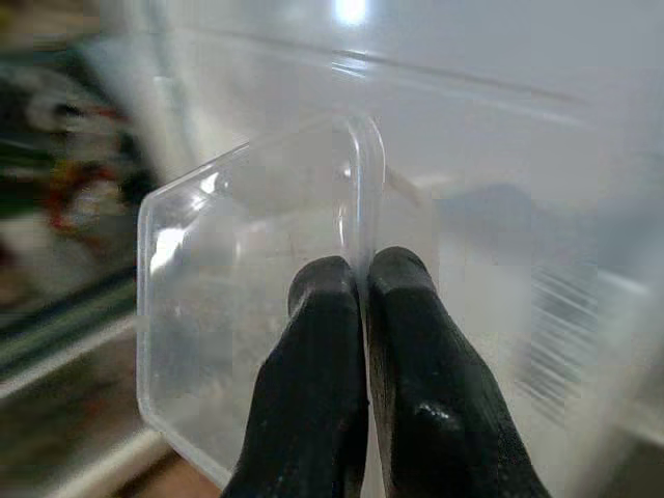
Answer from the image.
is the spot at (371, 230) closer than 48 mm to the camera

No.

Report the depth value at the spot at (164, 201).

160 mm.

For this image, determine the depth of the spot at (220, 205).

155 mm.

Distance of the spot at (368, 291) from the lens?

88 mm.

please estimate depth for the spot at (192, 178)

154 mm.

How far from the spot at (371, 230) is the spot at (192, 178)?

80 mm.

